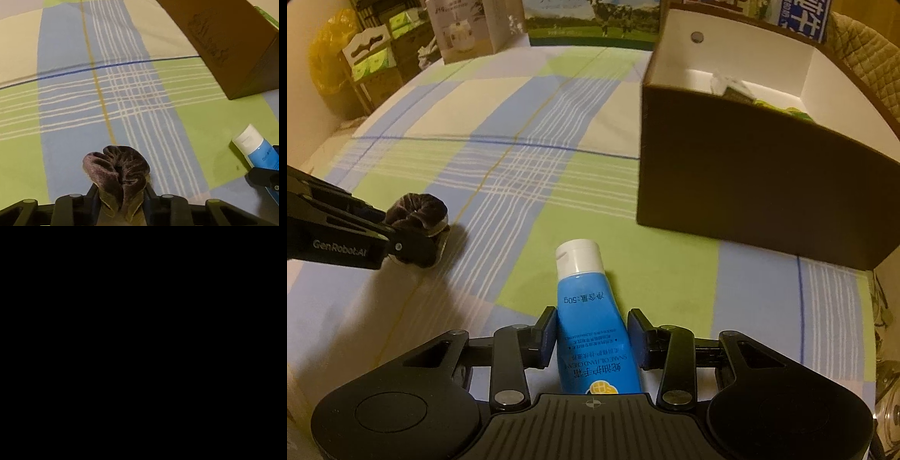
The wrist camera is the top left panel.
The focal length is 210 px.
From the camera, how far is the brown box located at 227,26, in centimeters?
The camera is 22.2 centimeters from the brown box located at 227,26.
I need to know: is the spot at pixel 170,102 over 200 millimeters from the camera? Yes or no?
Yes
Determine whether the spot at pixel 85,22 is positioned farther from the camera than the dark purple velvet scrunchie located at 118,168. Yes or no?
Yes
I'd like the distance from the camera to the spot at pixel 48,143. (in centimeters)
The camera is 19.4 centimeters from the spot at pixel 48,143.
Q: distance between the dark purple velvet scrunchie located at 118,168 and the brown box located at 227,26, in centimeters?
About 20.2 centimeters apart.
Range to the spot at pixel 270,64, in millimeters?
Maybe 208 millimeters.
